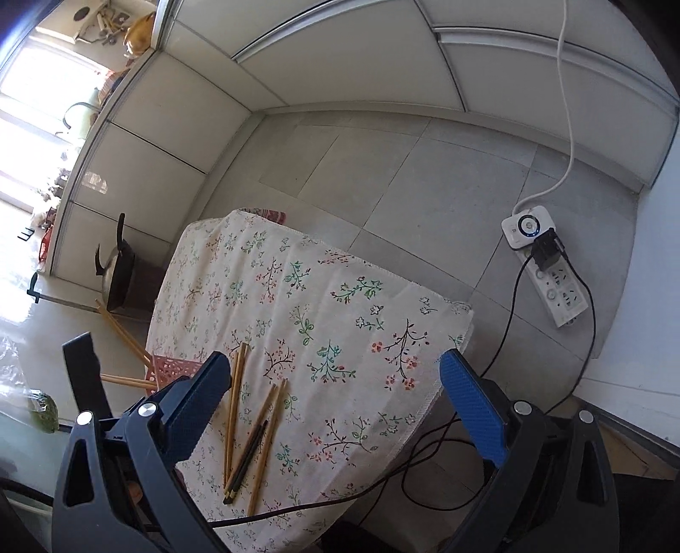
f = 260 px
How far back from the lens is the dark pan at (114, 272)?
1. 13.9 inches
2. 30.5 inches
2

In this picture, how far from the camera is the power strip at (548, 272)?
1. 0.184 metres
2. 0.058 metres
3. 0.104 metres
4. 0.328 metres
4

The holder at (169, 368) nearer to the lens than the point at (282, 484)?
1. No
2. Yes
1

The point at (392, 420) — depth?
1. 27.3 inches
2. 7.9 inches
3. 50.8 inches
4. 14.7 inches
2

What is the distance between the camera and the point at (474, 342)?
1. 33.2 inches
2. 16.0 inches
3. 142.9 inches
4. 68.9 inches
2

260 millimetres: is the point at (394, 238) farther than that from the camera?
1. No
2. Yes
2

